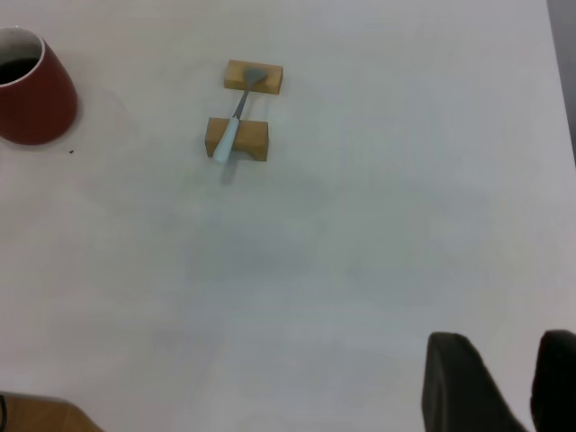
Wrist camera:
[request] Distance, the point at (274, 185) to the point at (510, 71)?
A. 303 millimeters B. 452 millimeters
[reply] A
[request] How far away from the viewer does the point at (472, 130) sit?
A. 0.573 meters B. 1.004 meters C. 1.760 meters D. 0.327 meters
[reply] A
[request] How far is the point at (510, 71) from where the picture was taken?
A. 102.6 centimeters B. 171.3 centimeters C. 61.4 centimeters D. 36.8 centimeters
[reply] C
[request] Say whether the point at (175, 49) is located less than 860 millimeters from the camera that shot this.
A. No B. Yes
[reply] B
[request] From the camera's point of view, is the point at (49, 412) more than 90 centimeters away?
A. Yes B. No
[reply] B
